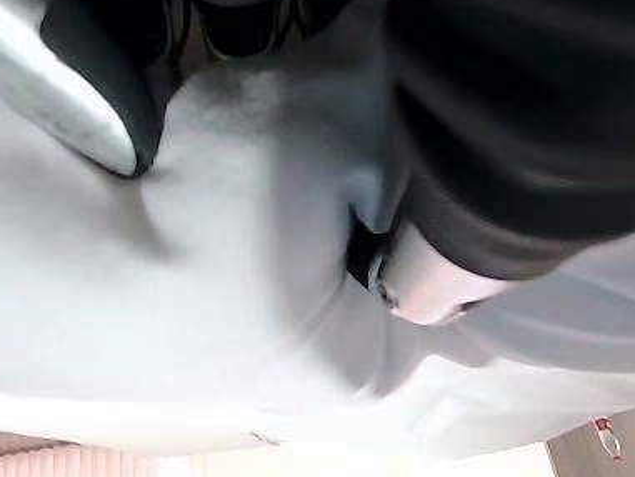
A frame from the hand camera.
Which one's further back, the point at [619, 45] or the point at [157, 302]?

Comparing the point at [619, 45] with the point at [157, 302], the object at greater depth is the point at [157, 302].

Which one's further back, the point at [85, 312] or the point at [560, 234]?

Comparing the point at [85, 312] with the point at [560, 234], the object at greater depth is the point at [85, 312].

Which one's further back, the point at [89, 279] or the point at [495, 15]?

Comparing the point at [89, 279] with the point at [495, 15], the object at greater depth is the point at [89, 279].

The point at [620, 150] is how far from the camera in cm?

The estimated depth of the point at [620, 150] from the camera is 7.9 cm.

